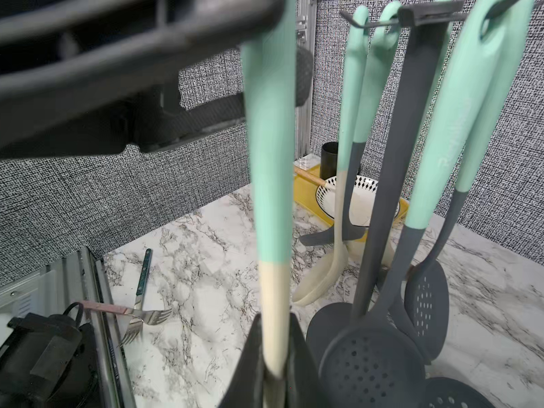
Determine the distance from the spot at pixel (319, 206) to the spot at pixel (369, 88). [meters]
0.448
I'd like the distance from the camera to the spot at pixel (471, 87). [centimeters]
10.6
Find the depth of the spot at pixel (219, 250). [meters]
0.547
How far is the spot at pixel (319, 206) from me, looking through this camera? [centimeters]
61.3
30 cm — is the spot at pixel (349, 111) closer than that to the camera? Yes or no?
Yes
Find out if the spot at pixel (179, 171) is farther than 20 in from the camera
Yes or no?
Yes
